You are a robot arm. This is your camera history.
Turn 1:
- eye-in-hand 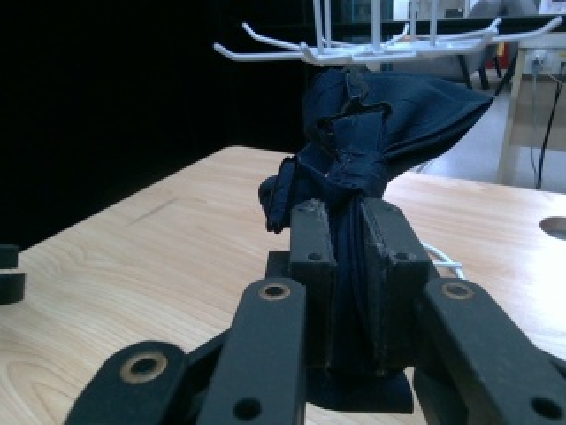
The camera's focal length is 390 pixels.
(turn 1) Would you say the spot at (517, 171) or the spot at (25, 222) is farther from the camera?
The spot at (517, 171)
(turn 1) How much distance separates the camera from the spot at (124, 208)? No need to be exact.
555 millimeters
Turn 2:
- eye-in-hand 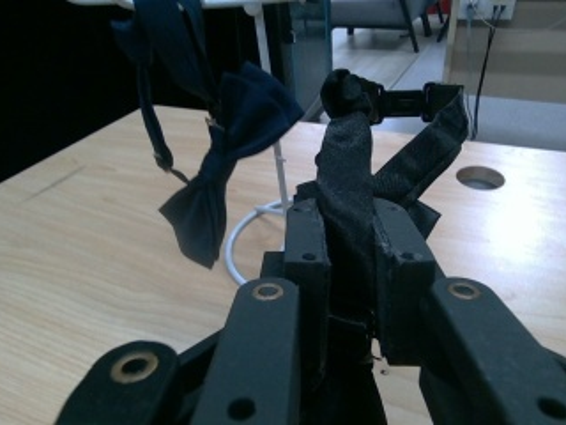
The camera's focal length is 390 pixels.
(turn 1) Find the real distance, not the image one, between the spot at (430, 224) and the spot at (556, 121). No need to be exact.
1169 millimeters
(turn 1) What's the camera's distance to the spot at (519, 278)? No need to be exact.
331 millimeters
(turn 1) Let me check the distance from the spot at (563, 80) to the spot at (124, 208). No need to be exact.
1356 millimeters
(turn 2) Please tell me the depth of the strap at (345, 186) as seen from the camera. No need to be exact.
96 millimeters
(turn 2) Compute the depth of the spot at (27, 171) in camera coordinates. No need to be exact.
527 millimeters
